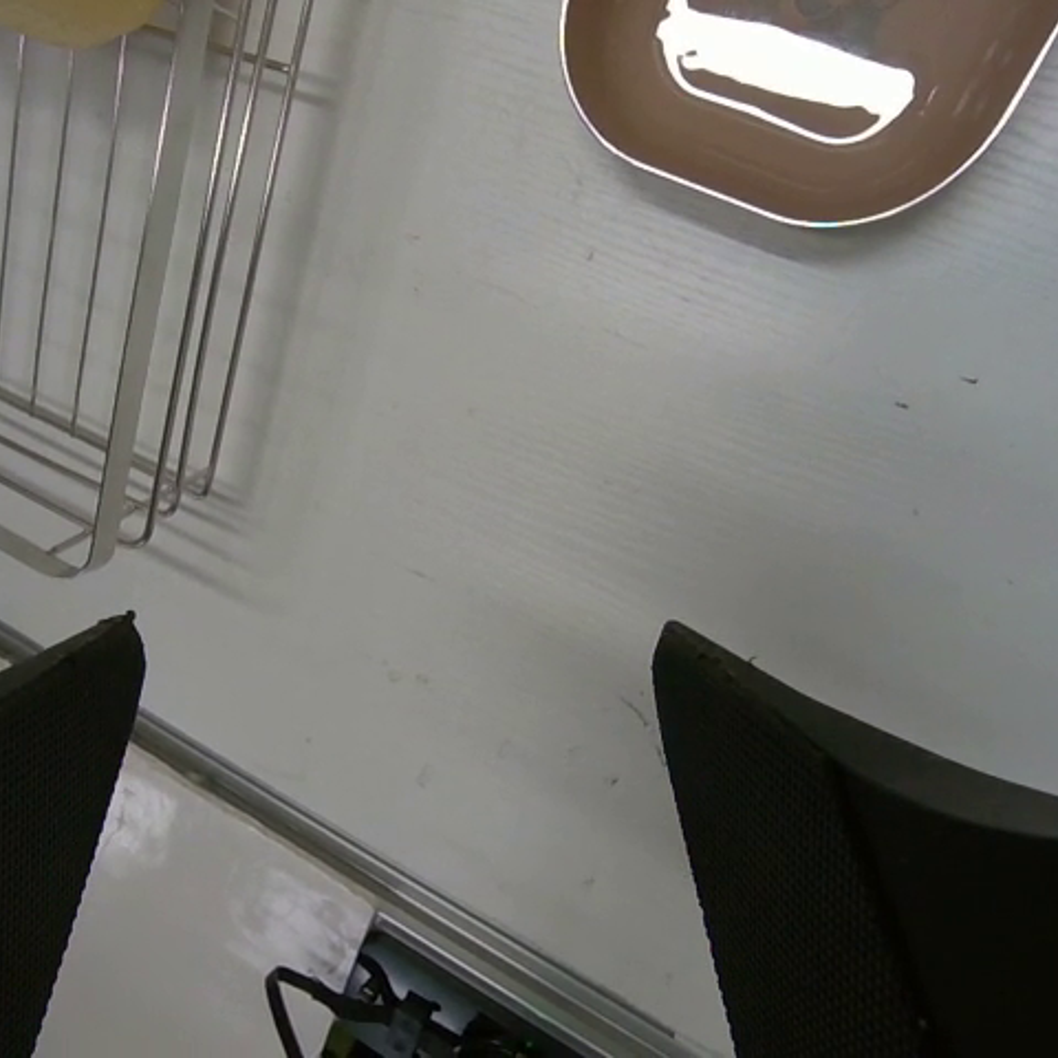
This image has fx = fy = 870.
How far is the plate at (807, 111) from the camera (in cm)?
27.3
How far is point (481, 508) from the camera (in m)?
0.383
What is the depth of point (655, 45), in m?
0.307
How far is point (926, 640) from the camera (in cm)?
31.9
